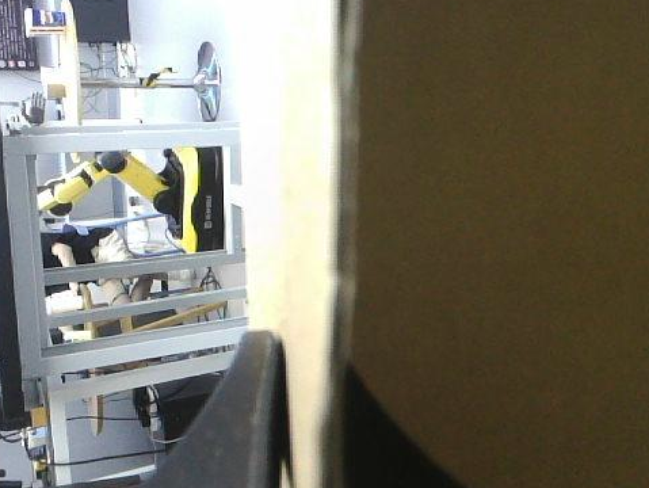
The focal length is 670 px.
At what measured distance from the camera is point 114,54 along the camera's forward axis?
14.382 feet

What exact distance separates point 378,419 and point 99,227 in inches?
148.56

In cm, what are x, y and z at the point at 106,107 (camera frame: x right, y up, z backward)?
(-147.3, 92.1, -441.8)

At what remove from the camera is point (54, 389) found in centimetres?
213.4

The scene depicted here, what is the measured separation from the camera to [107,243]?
3637mm

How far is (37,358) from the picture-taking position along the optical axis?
2045mm

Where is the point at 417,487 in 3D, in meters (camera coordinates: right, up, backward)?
(0.010, -0.025, -0.073)

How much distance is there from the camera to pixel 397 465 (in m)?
0.077

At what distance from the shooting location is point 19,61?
4.369 meters

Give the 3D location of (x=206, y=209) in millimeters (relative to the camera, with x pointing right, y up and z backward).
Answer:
(-557, 163, -3129)

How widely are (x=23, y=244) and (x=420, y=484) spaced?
2.116 meters

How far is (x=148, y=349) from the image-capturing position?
7.225 ft

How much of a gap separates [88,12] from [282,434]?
4.695 m

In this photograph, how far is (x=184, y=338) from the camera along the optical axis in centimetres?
225.3

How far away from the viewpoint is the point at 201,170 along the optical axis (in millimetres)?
3051
